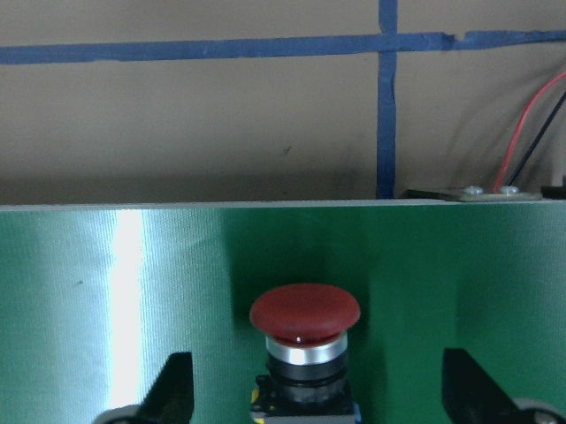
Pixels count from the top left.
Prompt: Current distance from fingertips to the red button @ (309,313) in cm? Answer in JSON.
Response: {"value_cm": 2.4}

